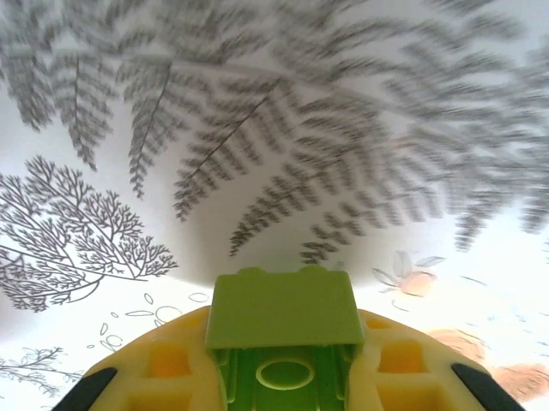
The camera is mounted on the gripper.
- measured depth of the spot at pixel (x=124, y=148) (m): 0.081
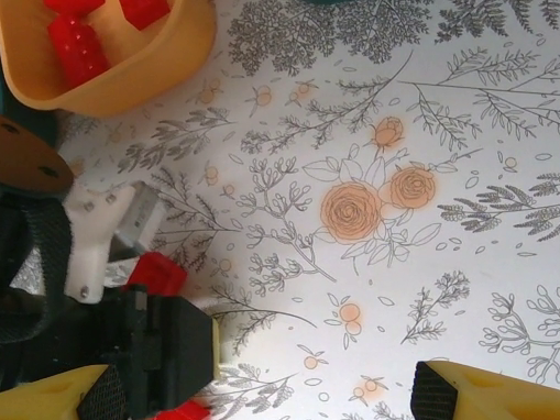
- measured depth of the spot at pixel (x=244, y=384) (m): 0.295
